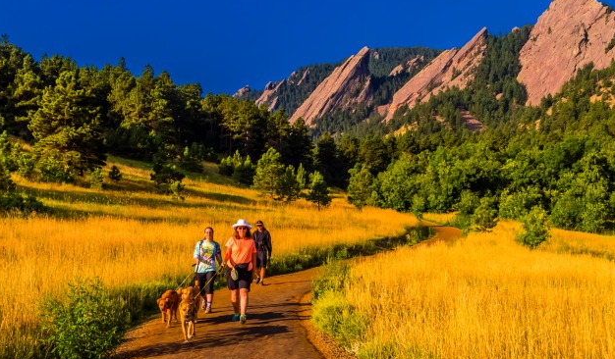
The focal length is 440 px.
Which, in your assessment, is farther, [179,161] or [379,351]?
[179,161]

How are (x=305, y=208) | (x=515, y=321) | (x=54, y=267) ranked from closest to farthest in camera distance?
(x=515, y=321)
(x=54, y=267)
(x=305, y=208)

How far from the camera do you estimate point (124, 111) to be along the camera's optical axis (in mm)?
80704

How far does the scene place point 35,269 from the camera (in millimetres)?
10677

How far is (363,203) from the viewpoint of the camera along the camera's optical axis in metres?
70.5

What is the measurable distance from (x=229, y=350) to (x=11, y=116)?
225ft

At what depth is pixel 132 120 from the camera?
7901cm

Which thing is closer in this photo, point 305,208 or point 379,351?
point 379,351

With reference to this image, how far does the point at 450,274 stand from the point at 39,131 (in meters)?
40.7

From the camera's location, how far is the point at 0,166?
27921 mm

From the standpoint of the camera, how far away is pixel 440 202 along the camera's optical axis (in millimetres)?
61496

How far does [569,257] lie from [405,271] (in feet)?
31.3

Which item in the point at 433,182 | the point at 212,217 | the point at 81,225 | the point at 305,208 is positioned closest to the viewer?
the point at 81,225

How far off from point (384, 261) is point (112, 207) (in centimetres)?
1967

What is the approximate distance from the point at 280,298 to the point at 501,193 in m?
53.6

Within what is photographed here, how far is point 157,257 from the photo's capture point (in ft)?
46.9

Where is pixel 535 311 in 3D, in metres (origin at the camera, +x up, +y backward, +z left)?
(-2.33, -7.09, -4.01)

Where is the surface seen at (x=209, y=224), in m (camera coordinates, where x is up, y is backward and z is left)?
(-2.63, -26.04, 5.43)

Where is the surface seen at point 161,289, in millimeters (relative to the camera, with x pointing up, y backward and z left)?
(-2786, -11417, 3555)

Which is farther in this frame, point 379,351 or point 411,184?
point 411,184

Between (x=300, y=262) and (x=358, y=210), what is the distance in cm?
3458

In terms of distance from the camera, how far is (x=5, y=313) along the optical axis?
7.26 metres

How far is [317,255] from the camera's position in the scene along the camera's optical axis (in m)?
19.8
